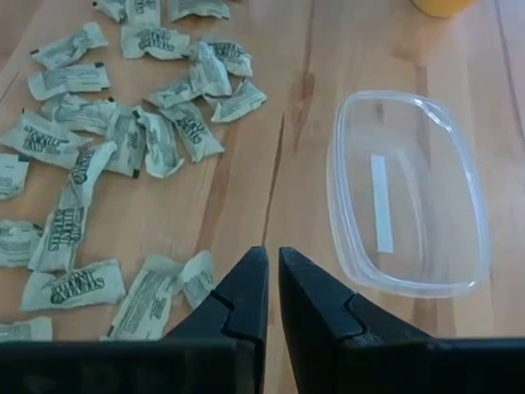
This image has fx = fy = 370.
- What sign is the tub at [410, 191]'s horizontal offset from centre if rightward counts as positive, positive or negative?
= positive
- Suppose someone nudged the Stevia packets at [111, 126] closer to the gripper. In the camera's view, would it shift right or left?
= right
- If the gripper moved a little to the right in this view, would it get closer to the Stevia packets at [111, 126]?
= no
